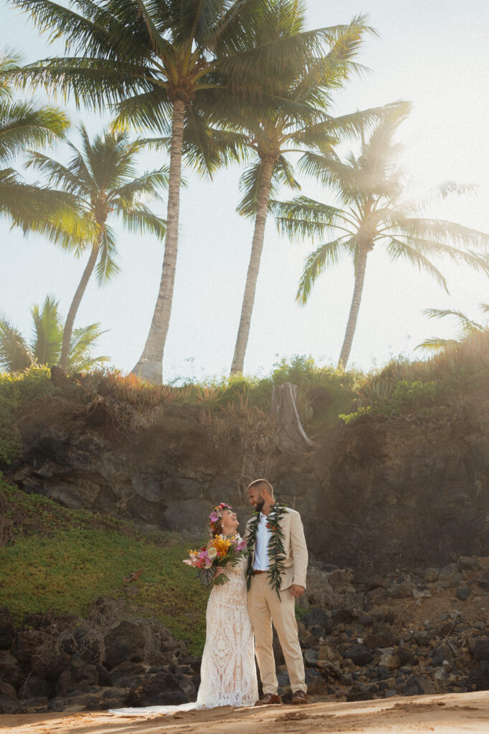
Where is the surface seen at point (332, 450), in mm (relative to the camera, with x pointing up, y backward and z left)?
(-1809, -12891, -1902)

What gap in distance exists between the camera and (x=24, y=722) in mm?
5852

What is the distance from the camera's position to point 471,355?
12.6 meters

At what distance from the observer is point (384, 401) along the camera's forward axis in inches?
507

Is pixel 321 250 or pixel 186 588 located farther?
pixel 321 250

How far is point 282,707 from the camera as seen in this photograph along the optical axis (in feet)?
17.7

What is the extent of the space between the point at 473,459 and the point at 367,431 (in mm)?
2171

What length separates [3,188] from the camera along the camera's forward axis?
17.1 m

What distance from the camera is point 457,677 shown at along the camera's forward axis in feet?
24.1

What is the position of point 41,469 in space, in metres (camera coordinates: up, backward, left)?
(-2.23, -13.02, 4.43)

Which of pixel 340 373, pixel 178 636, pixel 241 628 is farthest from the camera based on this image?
pixel 340 373

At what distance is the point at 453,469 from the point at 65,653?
7.62 meters

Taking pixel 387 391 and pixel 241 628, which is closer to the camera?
pixel 241 628

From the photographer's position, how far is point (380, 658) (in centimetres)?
817

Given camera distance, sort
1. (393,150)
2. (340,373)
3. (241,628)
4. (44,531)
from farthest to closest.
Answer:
(393,150) → (340,373) → (44,531) → (241,628)

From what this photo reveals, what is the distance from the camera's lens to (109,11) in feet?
52.3

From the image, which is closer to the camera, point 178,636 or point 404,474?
point 178,636

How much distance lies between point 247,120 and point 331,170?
381 cm

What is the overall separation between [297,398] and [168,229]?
238 inches

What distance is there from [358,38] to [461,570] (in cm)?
1568

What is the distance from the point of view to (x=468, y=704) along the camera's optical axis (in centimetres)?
408

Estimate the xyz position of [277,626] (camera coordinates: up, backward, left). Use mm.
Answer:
(-2585, -5938, -333)

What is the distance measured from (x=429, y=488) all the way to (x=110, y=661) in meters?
6.67
